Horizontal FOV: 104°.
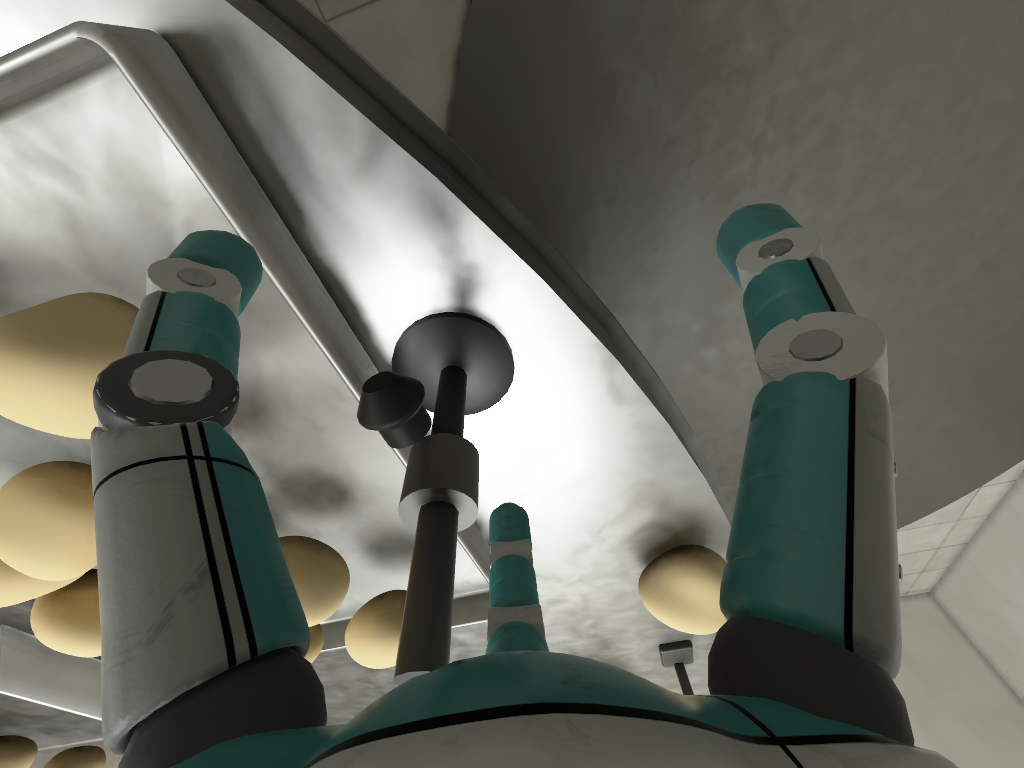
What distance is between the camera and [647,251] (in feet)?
3.750

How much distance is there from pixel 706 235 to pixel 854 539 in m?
1.266

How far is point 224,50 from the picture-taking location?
206 mm

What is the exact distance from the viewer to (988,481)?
1926mm

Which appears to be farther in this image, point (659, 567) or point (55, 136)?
point (659, 567)

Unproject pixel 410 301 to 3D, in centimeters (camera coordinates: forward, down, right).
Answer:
(29.7, -6.1, -7.5)

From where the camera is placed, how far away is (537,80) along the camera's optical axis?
891mm

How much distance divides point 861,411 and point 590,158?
110.0 cm

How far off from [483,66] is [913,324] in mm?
1568

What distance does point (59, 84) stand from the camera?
205 millimetres

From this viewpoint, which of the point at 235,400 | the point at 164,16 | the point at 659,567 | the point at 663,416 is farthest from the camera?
the point at 659,567

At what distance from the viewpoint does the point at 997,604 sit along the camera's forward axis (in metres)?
2.225

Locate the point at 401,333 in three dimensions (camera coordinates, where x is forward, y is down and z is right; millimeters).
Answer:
(313, -40, -87)

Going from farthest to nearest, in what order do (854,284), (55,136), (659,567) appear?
1. (854,284)
2. (659,567)
3. (55,136)

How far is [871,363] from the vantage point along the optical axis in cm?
6.0

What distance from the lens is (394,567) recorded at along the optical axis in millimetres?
518

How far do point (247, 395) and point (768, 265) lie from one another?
37.5 cm

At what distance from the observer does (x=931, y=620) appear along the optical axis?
2589 millimetres

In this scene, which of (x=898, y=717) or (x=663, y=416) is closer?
(x=898, y=717)

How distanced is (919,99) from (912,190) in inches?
9.01

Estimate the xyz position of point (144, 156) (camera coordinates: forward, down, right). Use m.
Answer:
(0.228, -0.130, -0.210)

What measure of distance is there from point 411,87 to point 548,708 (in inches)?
44.54
